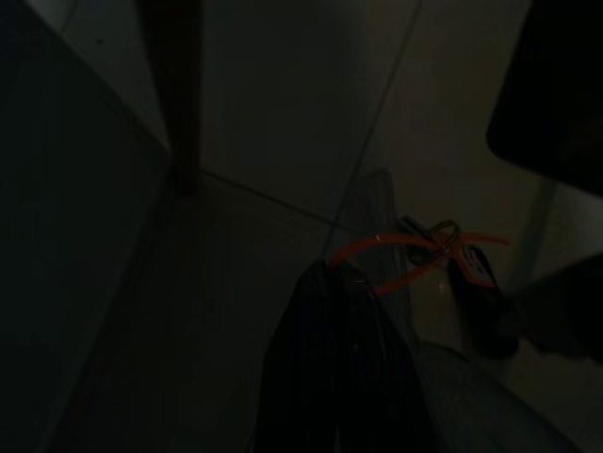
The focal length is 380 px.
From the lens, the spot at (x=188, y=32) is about 27.7 centimeters away.
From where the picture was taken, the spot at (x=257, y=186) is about 61.6 centimeters away.
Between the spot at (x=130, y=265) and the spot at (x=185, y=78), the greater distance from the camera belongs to the spot at (x=130, y=265).
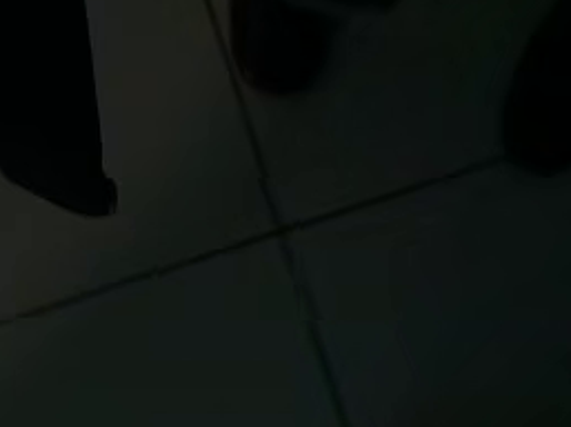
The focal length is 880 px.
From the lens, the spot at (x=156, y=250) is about 59.9 centimeters away.
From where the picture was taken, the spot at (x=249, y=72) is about 59.6 centimeters away.
